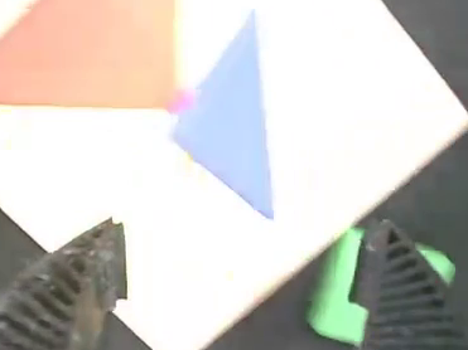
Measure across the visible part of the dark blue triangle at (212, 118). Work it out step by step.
Physical span ≈ 2.7 cm
Endpoints: (177, 122), (263, 114)
Span in pixels = √((263 - 177)² + (122 - 114)²) = 86 px
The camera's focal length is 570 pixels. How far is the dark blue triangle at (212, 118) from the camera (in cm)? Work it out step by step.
Distance = focal length · physical span / span in pixels = 570 · 2.7 / 86 = 17.9 cm
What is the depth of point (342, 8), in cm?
16.9
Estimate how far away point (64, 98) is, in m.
0.167
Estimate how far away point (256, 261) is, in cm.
18.4
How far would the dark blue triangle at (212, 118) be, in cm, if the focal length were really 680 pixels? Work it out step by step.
Distance = focal length · physical span / span in pixels = 680 · 2.7 / 86 = 21.3 cm
